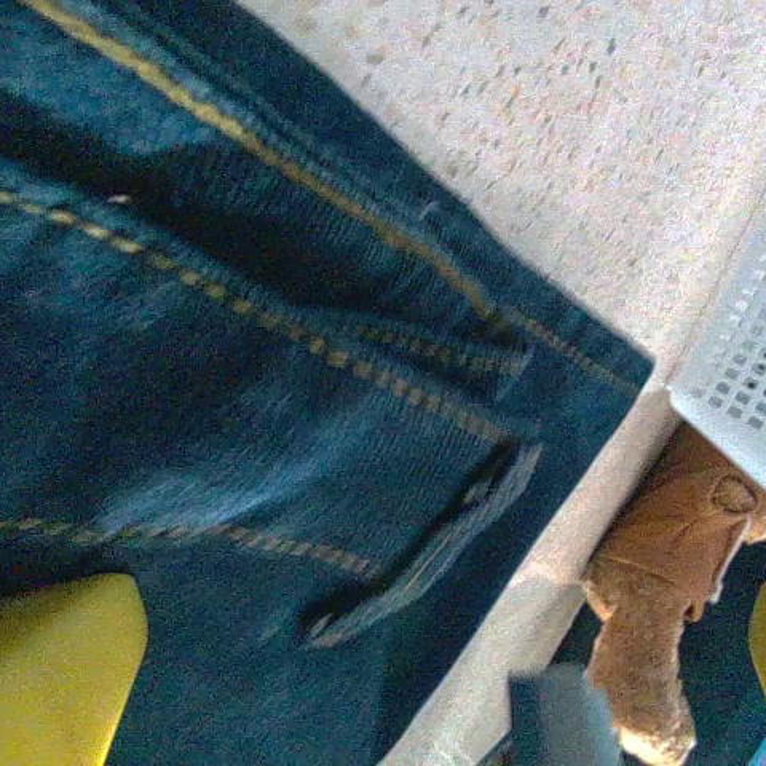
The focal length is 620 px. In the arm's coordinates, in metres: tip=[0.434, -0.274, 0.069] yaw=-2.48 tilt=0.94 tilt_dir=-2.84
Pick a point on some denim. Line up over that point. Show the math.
Denim: pixel (240, 367)
Spot straight below the gripper: (292, 496)
Offset right in the picture: about 0.000 m
Offset up in the picture: about 0.028 m
Picture right, in the arm's axes = (cos(yaw), sin(yaw)) = (cos(-2.48), sin(-2.48)) = (-0.789, -0.614)
Picture up, in the arm's axes = (-sin(yaw), cos(yaw)) = (0.614, -0.789)
Move = offset right * picture right + offset up * picture up = 0.000 * (-0.789, -0.614) + 0.028 * (0.614, -0.789) = (0.017, -0.022) m
New position = tip + move = (0.434, -0.274) + (0.017, -0.022) = (0.451, -0.296) m
Length of the move = sqrt(0.017^2 + (-0.022)^2) = 0.028 m
Lined up already (within 0.02 m)? 0.028 >= 0.02, so no
